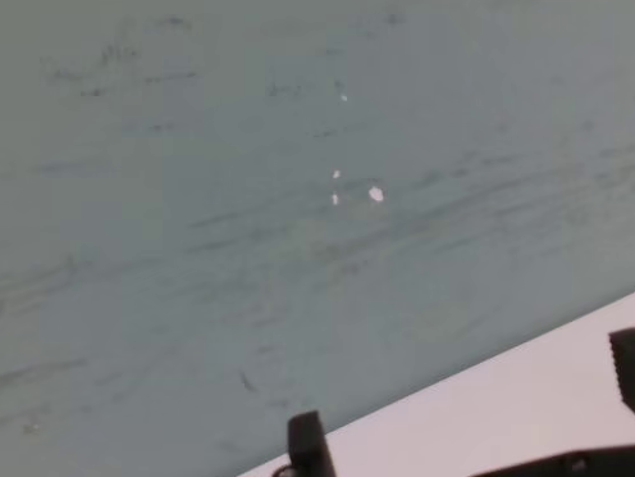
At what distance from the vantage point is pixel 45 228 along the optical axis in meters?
0.369

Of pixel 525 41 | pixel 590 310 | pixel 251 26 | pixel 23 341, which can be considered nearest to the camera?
pixel 23 341

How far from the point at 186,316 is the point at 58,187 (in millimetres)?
92

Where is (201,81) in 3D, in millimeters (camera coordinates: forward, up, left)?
(394, 80, 59)

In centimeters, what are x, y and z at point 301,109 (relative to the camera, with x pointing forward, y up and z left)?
(42.0, 7.0, 0.9)

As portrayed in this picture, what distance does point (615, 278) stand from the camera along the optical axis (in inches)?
20.94

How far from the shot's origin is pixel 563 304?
1.689 ft

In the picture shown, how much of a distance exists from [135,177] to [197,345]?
0.095 m

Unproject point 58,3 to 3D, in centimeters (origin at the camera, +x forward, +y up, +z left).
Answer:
(36.0, 10.9, 12.1)

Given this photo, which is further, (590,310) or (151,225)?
(590,310)

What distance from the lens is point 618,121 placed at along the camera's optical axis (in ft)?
1.697

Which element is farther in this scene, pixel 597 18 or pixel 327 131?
pixel 597 18

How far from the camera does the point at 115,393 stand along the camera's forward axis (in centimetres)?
39.2

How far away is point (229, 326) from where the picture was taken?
415mm

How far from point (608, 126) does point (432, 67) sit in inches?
5.54

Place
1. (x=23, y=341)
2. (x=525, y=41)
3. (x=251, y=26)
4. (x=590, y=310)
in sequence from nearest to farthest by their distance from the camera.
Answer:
(x=23, y=341) < (x=251, y=26) < (x=525, y=41) < (x=590, y=310)

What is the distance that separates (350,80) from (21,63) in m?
0.172

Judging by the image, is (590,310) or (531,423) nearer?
(531,423)

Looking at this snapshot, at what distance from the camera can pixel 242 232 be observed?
1.353 ft

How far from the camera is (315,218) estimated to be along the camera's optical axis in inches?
16.92

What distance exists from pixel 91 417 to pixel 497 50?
312 millimetres

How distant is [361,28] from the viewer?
429 mm

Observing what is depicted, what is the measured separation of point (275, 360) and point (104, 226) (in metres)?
0.121
